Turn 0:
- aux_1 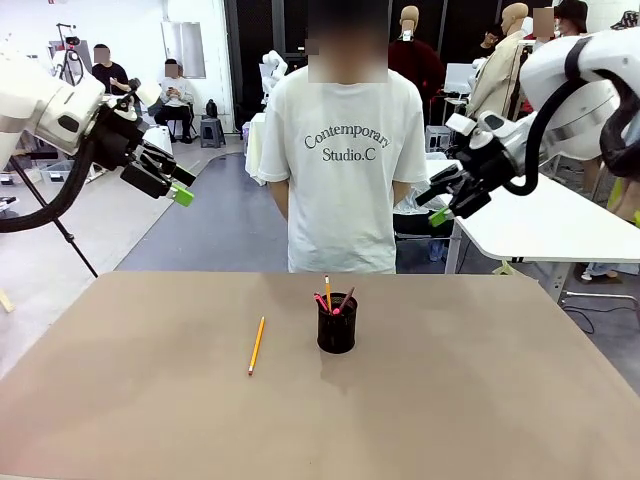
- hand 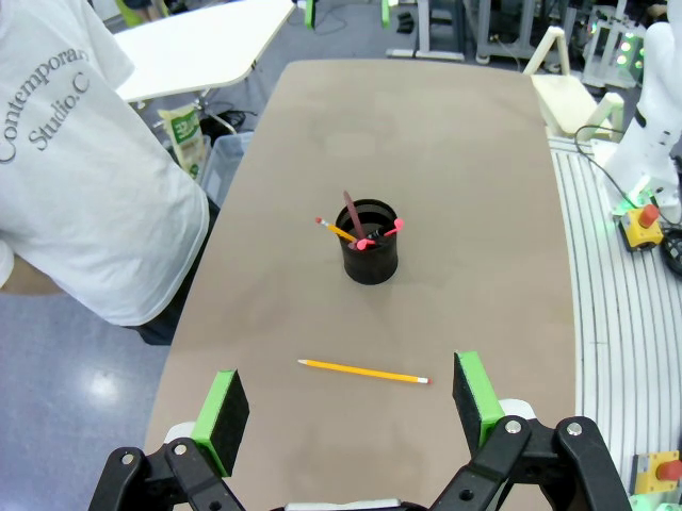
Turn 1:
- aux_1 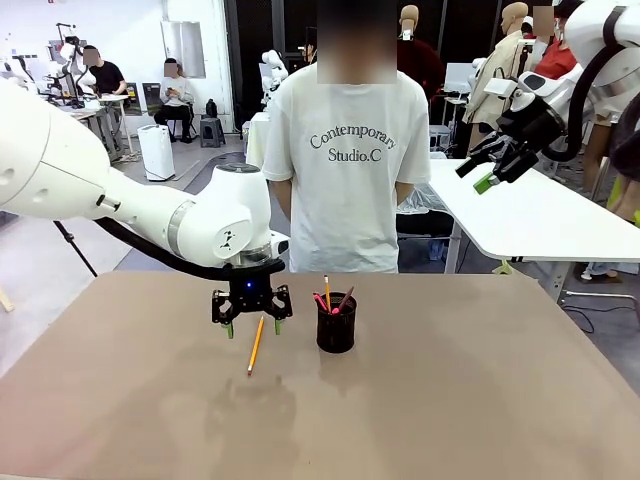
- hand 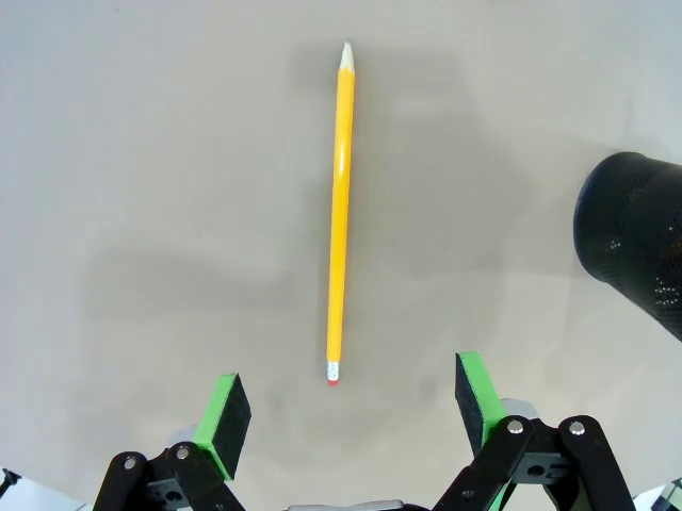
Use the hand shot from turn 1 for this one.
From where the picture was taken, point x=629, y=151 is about 17.4 centimetres away.
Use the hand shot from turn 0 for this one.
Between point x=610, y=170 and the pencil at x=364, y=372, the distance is 73.9 centimetres.
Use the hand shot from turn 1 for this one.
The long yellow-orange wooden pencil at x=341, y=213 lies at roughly 18.5 centimetres from the camera.
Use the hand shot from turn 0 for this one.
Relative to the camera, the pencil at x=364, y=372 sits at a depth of 50.3 centimetres.
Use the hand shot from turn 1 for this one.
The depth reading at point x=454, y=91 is 16.9 centimetres.
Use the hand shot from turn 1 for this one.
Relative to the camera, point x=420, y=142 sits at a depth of 17.8 centimetres.
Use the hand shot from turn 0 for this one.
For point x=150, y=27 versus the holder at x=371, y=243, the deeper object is point x=150, y=27.
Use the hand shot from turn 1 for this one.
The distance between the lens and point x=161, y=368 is 22.6 centimetres.
